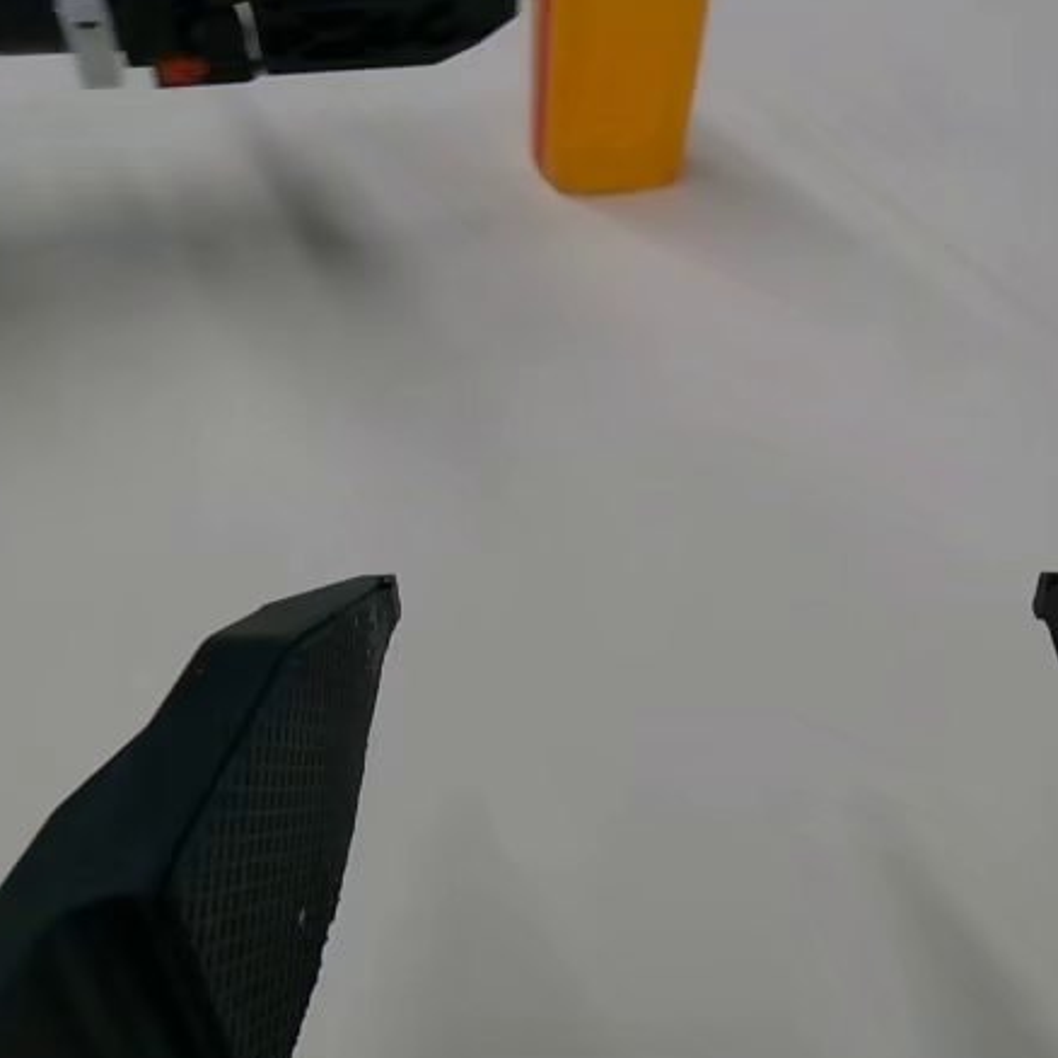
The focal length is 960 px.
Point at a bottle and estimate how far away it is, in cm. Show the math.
Position in the image: (617, 54)
Opposite edges: (533, 63), (700, 66)
Size in pixels = sqrt((700 - 533)^2 + (66 - 63)^2) = 167 px
Physical size: about 6.1 cm
Distance from the camera = focal length * physical size / size in pixels = 960 * 6.1 / 167 = 35.1 cm
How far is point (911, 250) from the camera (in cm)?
36.8
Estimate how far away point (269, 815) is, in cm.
6.9
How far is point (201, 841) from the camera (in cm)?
6.0
